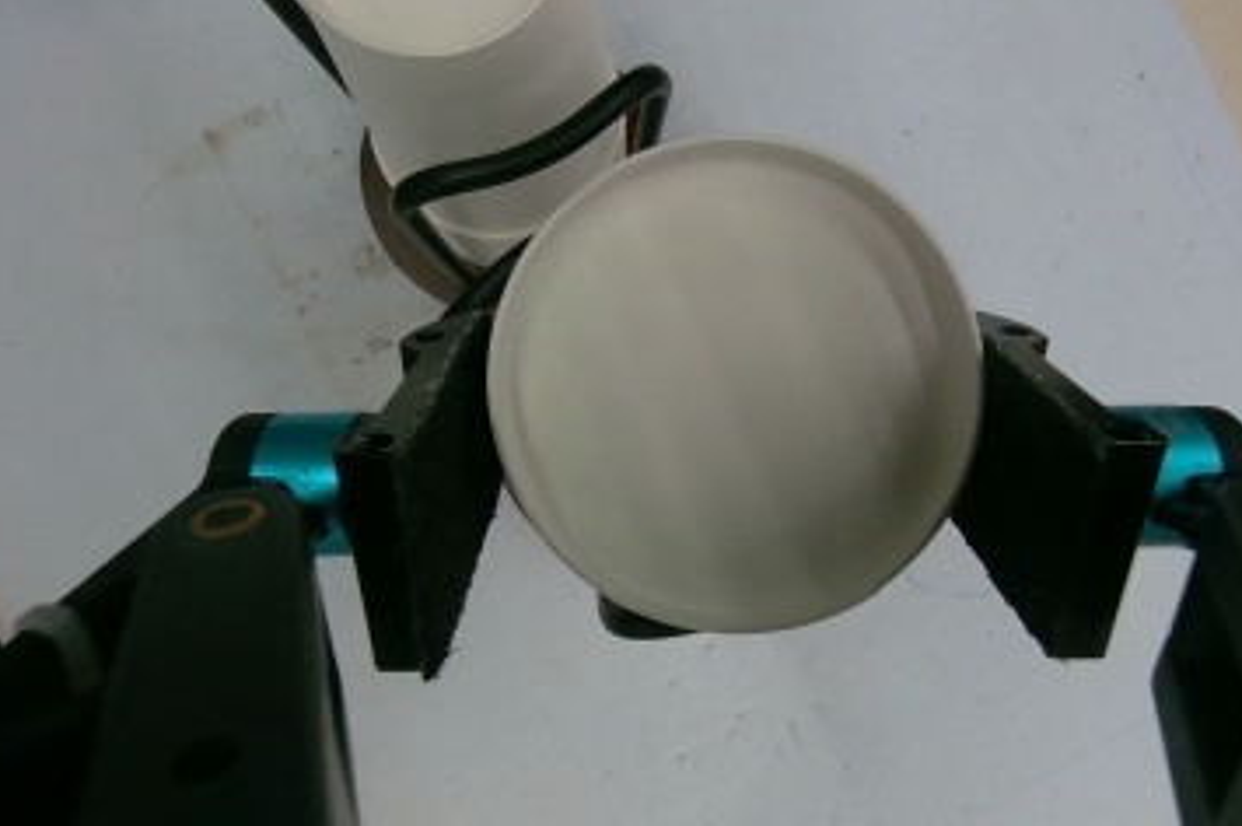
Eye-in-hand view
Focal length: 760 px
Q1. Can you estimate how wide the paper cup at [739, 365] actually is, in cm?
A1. 6.0 centimetres

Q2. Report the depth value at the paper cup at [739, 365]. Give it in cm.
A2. 9.5 centimetres

